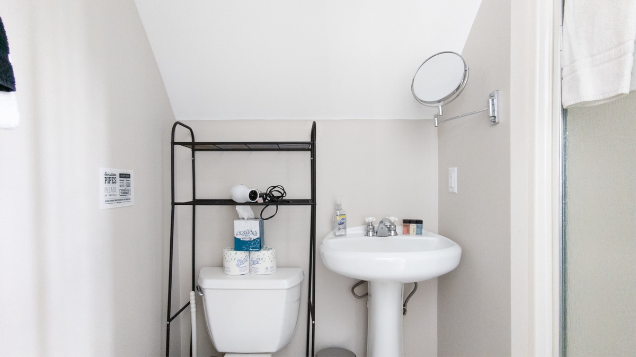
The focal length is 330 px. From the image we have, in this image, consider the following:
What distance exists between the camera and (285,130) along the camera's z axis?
170 cm

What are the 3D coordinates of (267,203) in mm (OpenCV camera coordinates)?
(-218, 108, 1433)

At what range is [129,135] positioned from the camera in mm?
1267

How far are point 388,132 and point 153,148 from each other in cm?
112

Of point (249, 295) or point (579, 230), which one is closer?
point (579, 230)

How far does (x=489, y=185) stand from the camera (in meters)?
1.18

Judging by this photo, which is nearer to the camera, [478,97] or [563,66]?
[563,66]

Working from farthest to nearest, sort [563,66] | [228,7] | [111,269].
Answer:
[228,7], [111,269], [563,66]

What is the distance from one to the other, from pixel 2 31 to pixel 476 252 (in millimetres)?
1450

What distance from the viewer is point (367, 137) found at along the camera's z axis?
1.70 meters

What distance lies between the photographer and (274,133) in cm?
170

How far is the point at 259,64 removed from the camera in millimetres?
1519

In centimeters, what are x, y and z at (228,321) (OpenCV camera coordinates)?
(-40, 63, 145)

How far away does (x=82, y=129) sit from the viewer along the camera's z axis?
1011mm

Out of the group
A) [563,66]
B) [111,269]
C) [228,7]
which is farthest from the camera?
[228,7]

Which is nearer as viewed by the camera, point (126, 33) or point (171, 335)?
point (126, 33)

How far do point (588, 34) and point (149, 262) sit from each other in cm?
169

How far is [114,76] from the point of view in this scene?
3.85ft

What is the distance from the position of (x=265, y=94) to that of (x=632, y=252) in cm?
143

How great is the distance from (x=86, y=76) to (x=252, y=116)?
2.53 ft

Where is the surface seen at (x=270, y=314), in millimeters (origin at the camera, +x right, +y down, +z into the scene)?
(-210, 597, 1444)

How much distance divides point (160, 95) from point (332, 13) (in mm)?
867

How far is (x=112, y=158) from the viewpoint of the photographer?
3.81ft
